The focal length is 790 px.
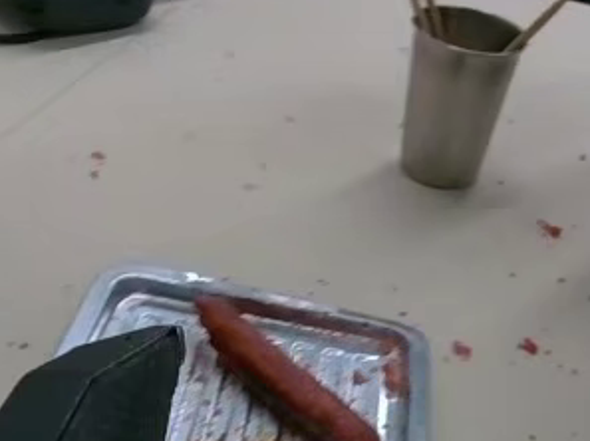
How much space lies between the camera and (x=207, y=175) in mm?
423

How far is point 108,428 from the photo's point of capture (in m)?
0.08

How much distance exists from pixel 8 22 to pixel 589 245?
0.40 meters

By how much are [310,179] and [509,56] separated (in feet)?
0.40

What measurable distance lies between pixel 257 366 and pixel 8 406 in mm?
211

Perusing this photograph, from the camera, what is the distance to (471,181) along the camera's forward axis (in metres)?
0.44

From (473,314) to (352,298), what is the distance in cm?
5.5

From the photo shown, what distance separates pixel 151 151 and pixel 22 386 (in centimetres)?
36.7

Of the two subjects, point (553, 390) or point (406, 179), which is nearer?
point (553, 390)

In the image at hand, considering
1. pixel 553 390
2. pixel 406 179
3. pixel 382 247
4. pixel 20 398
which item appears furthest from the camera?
pixel 406 179

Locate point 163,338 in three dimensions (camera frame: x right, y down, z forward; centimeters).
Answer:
(-1.6, 1.4, 9.6)

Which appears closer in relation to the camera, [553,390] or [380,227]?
[553,390]

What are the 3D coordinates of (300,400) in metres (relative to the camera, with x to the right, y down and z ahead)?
(0.002, 0.063, 0.273)

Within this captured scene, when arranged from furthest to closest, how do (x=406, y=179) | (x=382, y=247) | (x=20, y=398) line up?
(x=406, y=179) > (x=382, y=247) > (x=20, y=398)

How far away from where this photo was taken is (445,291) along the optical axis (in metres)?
0.36

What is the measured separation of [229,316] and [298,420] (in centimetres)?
4.9

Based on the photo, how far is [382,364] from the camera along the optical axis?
310 millimetres

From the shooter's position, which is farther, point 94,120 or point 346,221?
point 94,120

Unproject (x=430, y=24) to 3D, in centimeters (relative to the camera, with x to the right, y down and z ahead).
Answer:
(7.1, -10.2, 41.5)

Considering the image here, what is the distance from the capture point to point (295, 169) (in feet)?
1.43

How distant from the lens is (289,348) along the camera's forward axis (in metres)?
0.31

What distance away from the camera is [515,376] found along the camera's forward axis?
0.31 meters

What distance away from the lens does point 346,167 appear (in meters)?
0.44
